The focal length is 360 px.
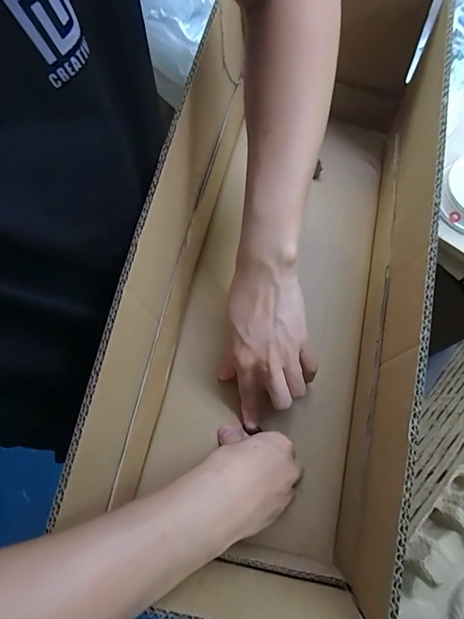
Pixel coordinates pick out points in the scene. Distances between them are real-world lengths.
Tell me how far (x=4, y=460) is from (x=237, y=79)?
1.347m

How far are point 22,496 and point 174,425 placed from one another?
1.149 m

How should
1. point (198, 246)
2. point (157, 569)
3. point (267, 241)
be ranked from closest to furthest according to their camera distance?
point (157, 569) < point (267, 241) < point (198, 246)

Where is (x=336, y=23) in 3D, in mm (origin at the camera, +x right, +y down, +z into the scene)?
(84, -222, 290)

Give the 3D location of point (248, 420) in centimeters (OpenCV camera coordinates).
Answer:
(1.9, 11.2, 35.7)

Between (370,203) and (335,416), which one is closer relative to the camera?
(335,416)

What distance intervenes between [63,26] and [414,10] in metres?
0.369

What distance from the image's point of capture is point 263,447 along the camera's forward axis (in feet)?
0.936

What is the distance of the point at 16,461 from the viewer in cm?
126.9

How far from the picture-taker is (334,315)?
1.340 ft

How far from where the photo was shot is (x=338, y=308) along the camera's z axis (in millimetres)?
412

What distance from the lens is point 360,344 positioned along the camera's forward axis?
0.390m

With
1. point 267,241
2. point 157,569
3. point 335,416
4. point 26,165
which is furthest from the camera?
point 335,416

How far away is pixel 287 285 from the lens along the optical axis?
0.317 metres

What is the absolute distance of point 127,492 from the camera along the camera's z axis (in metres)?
0.334

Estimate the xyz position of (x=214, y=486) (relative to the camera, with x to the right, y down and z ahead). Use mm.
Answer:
(-10, 115, 231)

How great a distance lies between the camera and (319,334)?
0.398 meters

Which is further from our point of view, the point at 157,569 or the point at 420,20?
the point at 420,20

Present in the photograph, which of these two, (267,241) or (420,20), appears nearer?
(267,241)

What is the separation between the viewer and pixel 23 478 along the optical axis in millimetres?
1245

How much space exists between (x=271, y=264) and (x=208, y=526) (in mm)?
197

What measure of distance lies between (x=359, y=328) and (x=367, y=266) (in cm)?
8.2

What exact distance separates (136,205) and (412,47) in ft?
1.209
